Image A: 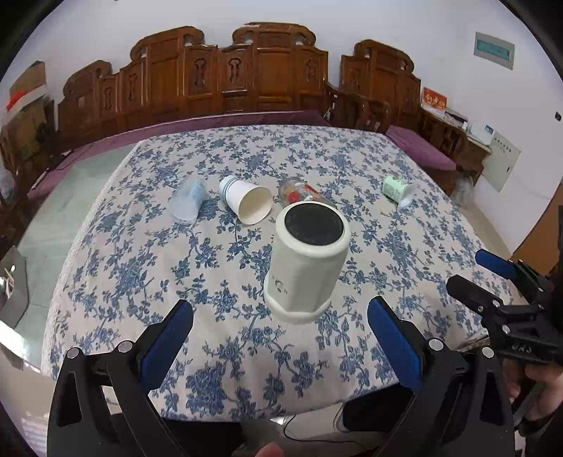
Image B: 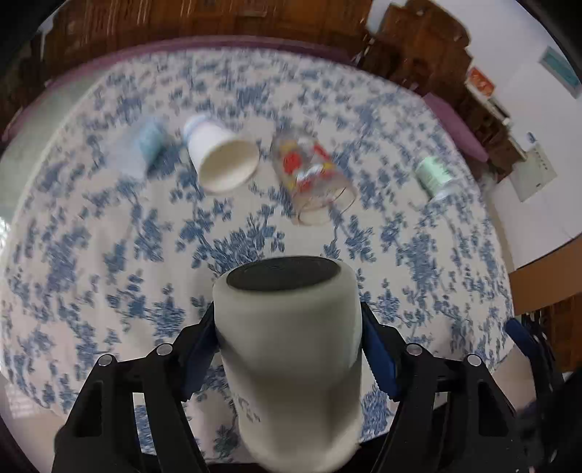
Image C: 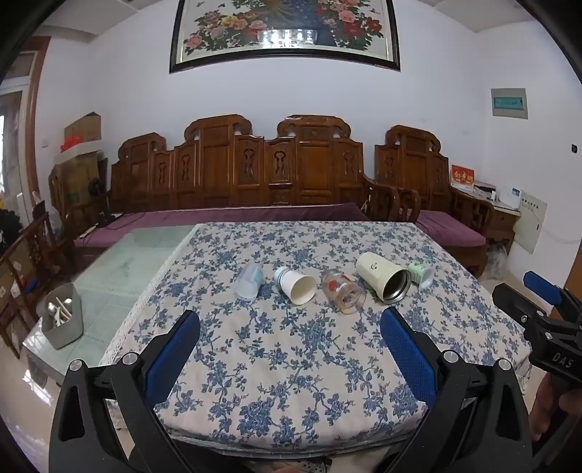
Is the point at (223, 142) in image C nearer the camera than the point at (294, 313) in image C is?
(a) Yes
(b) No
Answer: b
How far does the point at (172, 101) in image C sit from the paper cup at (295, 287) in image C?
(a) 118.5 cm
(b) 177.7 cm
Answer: b
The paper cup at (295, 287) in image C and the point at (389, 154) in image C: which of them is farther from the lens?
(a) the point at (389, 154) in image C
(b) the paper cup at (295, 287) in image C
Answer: a
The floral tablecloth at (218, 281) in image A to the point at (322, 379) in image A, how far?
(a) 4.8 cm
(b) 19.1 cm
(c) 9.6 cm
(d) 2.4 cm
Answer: b
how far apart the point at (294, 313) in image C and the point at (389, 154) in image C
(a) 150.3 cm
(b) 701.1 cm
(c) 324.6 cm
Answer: a
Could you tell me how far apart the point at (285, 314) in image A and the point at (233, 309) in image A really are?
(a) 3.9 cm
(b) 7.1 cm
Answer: b
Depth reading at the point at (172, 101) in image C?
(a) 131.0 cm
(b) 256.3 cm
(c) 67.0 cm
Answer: a
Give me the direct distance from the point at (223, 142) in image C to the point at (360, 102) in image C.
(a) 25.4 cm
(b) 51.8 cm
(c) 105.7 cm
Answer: c
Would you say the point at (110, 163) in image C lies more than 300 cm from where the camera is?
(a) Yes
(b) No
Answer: b
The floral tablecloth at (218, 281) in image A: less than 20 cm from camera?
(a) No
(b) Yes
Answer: a
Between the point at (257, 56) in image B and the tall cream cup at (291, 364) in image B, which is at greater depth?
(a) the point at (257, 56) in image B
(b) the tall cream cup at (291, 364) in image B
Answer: a
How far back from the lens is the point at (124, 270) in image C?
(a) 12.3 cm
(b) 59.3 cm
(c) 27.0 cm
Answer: b
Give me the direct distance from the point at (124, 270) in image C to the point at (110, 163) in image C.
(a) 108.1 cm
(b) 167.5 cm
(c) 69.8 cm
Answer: b
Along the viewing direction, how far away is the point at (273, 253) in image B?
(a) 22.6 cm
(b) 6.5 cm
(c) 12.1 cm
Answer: a
